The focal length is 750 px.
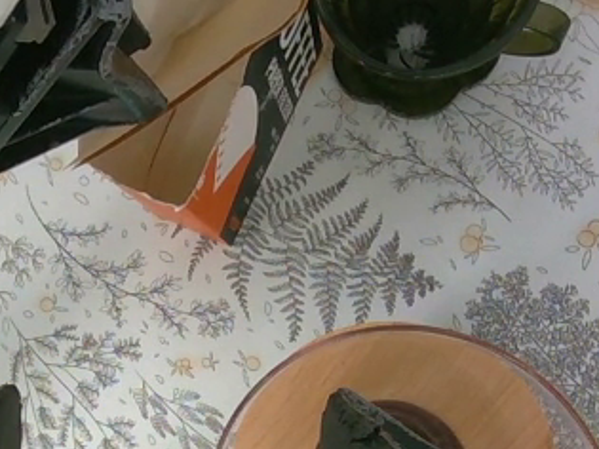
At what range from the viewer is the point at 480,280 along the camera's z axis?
437 millimetres

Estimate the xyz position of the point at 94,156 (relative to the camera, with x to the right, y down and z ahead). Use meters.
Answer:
(-0.088, -0.029, 0.316)

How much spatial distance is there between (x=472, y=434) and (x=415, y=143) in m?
0.21

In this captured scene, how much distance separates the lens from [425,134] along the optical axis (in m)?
0.45

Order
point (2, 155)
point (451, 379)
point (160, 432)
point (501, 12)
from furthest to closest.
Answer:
1. point (160, 432)
2. point (501, 12)
3. point (451, 379)
4. point (2, 155)

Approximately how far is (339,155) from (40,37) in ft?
0.96

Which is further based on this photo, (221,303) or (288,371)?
(221,303)

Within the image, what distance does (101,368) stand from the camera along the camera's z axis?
0.44m

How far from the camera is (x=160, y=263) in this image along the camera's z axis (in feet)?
1.47

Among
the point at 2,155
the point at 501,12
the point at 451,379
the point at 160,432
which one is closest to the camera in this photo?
the point at 2,155

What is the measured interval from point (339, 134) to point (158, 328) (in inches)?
6.18

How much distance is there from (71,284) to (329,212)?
16.4 centimetres

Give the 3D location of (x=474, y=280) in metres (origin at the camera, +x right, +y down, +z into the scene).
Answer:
(0.096, 0.032, 0.437)

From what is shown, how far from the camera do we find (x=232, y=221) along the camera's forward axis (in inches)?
16.07

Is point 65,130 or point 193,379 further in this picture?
point 193,379

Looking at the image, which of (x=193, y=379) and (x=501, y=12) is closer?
(x=501, y=12)

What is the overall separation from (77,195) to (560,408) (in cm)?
30.5

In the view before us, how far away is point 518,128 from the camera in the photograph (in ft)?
1.47

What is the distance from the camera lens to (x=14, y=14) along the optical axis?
6.44 inches

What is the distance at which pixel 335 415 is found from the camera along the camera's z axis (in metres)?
0.14

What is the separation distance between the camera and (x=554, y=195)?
442 mm

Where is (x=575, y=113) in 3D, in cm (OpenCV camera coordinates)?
(14.9, -5.9, 44.9)

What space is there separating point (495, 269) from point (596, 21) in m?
0.15
